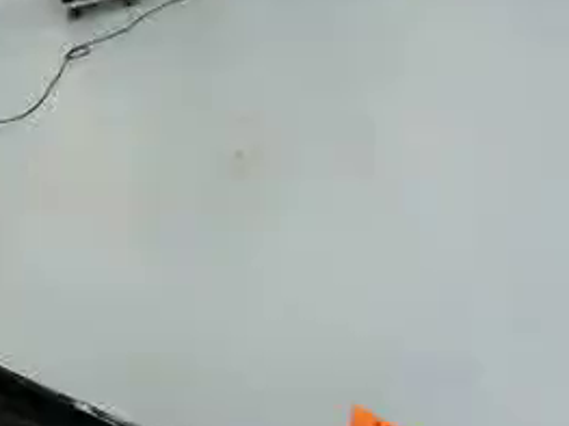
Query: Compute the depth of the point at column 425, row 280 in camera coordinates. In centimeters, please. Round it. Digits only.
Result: 132
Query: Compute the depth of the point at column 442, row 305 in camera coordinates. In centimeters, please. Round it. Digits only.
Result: 126
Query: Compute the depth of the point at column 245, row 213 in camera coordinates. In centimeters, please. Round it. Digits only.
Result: 153
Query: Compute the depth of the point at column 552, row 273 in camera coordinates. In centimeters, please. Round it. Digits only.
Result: 134
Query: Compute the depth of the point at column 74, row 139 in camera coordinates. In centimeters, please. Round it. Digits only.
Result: 192
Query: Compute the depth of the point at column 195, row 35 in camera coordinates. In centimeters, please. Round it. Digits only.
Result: 258
